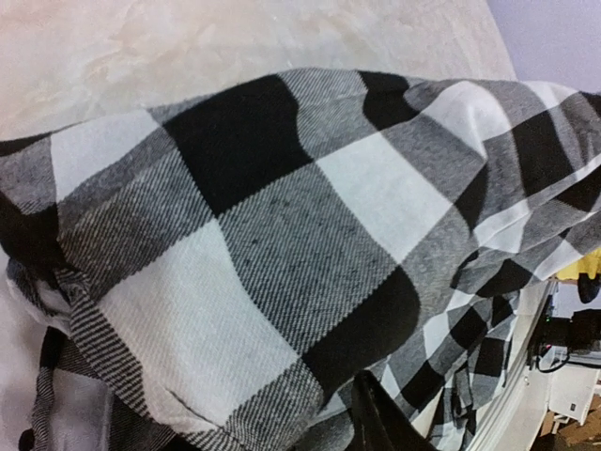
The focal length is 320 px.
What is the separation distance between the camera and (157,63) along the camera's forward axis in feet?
0.459

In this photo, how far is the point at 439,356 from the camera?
0.244m

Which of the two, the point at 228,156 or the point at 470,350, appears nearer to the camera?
the point at 228,156

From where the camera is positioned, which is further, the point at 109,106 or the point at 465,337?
the point at 465,337

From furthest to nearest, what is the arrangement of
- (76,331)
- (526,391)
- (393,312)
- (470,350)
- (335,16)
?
(526,391)
(470,350)
(335,16)
(393,312)
(76,331)

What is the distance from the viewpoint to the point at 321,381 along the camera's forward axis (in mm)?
71

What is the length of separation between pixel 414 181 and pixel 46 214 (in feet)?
0.365

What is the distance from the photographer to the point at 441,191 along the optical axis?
0.326ft

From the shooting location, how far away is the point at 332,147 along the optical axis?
0.095 meters

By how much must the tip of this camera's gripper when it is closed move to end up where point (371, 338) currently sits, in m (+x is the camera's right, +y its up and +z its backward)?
(0.019, 0.022, 0.014)

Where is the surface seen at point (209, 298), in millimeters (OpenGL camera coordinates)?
(-20, -17, -69)

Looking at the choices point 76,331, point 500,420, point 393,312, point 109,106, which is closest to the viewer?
point 76,331

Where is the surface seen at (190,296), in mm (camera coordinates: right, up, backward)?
(-24, -17, -67)

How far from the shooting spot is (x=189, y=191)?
74mm

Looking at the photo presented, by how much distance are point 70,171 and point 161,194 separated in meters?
0.035

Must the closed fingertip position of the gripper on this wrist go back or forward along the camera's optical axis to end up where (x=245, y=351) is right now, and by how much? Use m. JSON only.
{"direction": "back", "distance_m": 0.025}

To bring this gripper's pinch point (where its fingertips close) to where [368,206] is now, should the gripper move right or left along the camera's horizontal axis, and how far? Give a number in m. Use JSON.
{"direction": "right", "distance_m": 0.020}

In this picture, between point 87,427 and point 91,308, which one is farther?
point 87,427

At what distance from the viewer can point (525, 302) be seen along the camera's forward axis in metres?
0.444

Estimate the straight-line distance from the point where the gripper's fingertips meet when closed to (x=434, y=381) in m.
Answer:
0.194

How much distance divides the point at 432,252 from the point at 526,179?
0.200 feet

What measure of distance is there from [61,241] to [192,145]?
0.142ft

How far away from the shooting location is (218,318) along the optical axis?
68 millimetres

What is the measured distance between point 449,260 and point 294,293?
0.053 meters

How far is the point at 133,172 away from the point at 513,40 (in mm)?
825

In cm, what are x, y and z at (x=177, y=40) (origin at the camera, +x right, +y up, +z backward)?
(-6.5, 9.7, -14.6)

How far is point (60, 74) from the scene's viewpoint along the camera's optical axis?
4.39 inches
